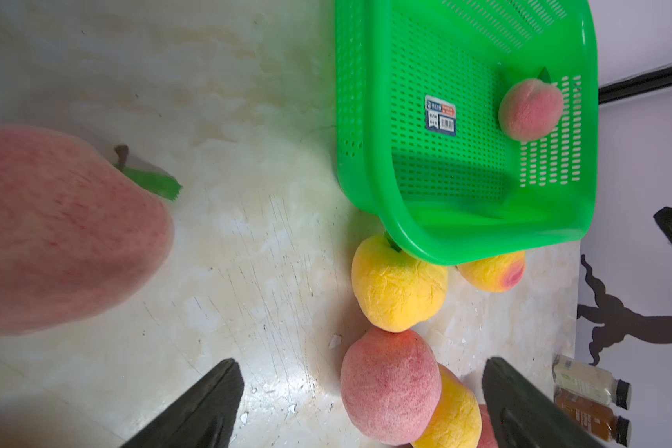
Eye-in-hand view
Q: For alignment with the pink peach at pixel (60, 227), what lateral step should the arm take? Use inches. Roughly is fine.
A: 4 inches to the left.
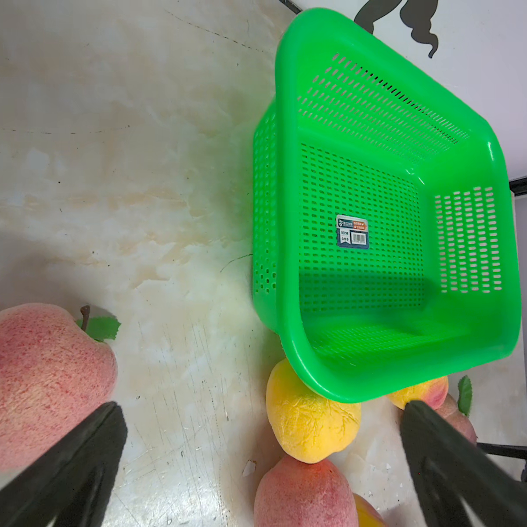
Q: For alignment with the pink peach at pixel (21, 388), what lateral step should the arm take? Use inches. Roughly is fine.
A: 4 inches to the left.
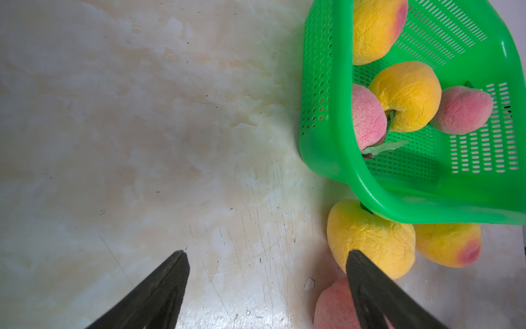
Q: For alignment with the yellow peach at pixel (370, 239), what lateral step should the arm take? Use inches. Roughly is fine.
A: 3 inches to the right.
